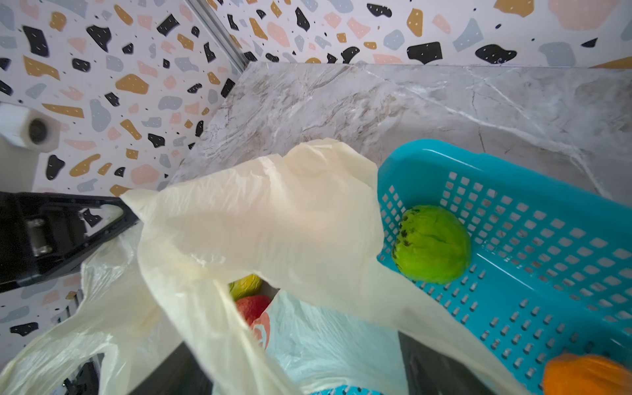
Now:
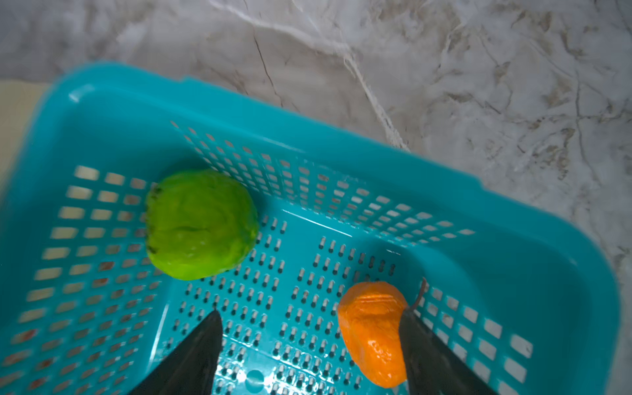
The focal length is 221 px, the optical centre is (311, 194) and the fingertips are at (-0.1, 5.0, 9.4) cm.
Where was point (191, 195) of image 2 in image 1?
[441, 218]
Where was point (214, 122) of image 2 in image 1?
[493, 177]
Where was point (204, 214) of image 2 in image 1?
[448, 233]
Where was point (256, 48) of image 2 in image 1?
[479, 139]
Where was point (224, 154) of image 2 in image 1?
[473, 200]
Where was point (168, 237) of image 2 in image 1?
[422, 239]
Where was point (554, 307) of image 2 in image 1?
out of view
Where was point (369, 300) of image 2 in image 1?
[601, 366]
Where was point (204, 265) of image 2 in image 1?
[435, 268]
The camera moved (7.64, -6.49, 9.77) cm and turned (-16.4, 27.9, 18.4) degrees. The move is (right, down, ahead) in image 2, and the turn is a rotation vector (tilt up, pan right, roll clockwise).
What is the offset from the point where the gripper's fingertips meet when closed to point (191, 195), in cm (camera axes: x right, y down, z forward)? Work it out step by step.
Same point in image 1: (441, 218)
Lens distortion: small
With the camera's turn undone = (441, 218) rotated by (16.4, -27.9, -18.4) degrees = (315, 134)
Disparity in x = 315 − 191 = 124 px
Pixels from centre = 315 − 311 = 4 px
Depth = (focal length × move right − pixels from centre × move ahead) / disparity = (221 × 7.64 − 4 × 9.77) / 124 = (1688.44 − 39.08) / 124 = 1649.36 / 124 = 13.3 cm
Right of the camera = (x − centre x) × depth / focal length = (191 − 311) × 13.3 / 221 = -7.2 cm
Down from the camera = (y − centre y) × depth / focal length = (195 − 194) × 13.3 / 221 = 0.1 cm
From the fingertips = (right, down, depth) − fingertips = (-7.2, 0.1, 13.3) − (-0.1, 5.0, 9.4) = (-7.1, -4.9, 3.9) cm
Between the fingers? no
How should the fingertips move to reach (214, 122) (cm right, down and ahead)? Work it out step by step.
Same point in image 1: (493, 177)
Lens distortion: small
With the camera's turn undone = (493, 177) rotated by (16.4, -27.9, -18.4) degrees = (344, 86)
Disparity in x = 344 − 214 = 130 px
Pixels from centre = 344 − 311 = 33 px
Depth = (focal length × move right − pixels from centre × move ahead) / disparity = (221 × 7.64 − 33 × 9.77) / 130 = (1688.44 − 322.41) / 130 = 1366.03 / 130 = 10.5 cm
Right of the camera ≈ -4.6 cm
Down from the camera ≈ -3.2 cm
From the fingertips = (right, down, depth) − fingertips = (-4.6, -3.2, 10.5) − (-0.1, 5.0, 9.4) = (-4.5, -8.2, 1.1) cm
Between the fingers? no
